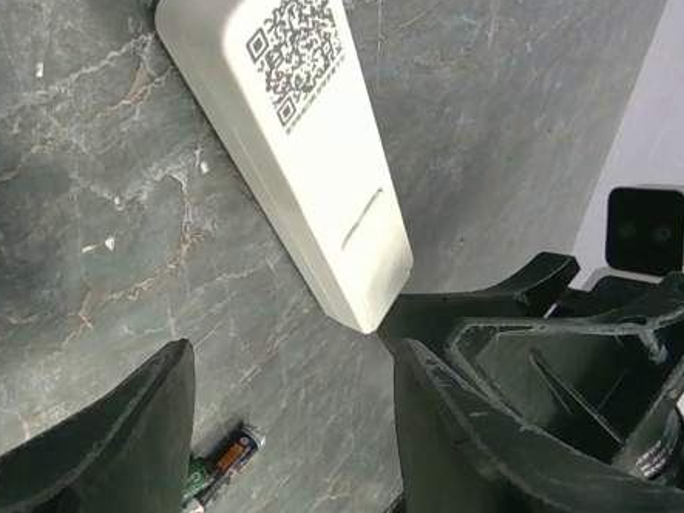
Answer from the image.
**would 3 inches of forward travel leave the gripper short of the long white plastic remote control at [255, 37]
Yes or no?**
no

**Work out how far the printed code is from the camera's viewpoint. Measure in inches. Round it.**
6 inches

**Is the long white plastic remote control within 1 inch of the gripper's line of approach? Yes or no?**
no

